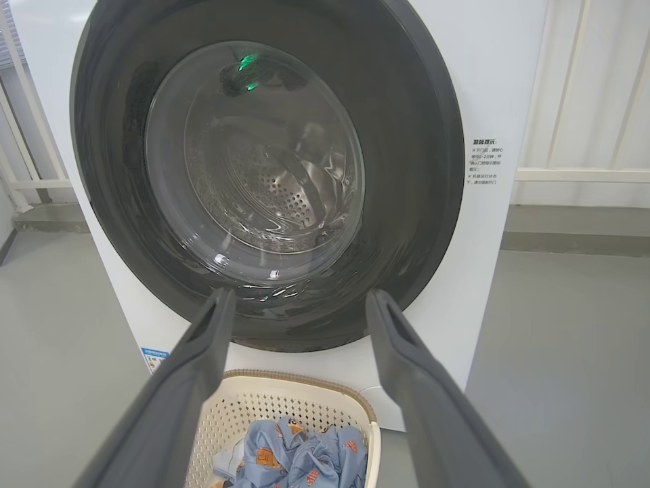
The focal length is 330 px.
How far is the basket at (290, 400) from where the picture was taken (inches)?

21.2 inches

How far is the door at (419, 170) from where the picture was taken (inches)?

12.5 inches

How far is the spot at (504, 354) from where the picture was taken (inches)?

29.6 inches

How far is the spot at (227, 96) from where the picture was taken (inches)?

15.1 inches

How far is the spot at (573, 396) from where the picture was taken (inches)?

25.6 inches

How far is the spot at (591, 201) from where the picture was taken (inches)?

47.7 inches

